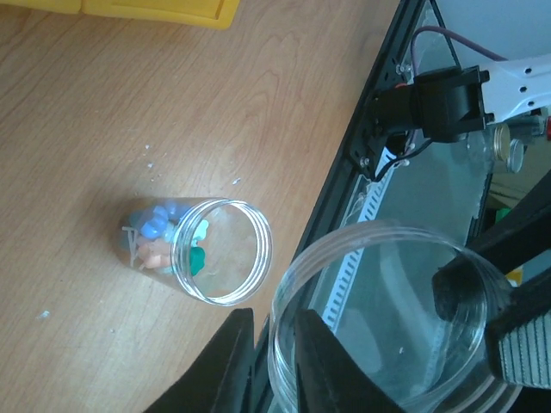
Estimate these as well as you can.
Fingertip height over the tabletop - 0.211m.
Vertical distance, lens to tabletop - 0.281m.
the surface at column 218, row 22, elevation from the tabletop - 0.033m.
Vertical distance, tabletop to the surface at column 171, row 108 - 0.000m.
